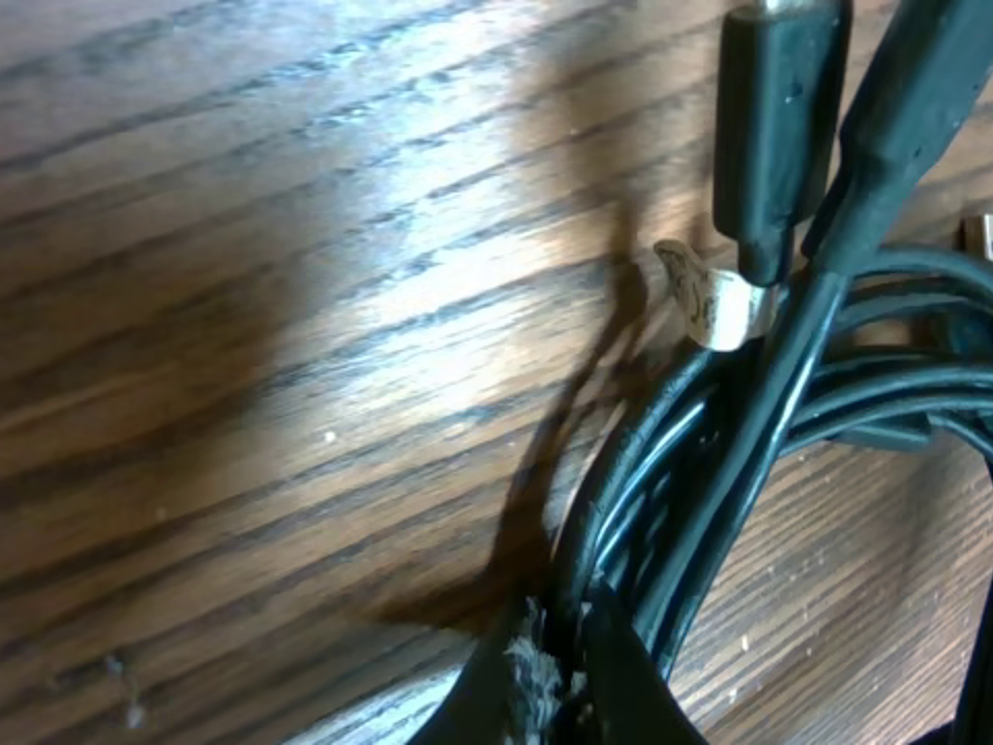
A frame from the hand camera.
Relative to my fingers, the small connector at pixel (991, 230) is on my right.
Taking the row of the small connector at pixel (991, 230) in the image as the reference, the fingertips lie below it.
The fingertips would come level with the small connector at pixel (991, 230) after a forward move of 0.057 meters.
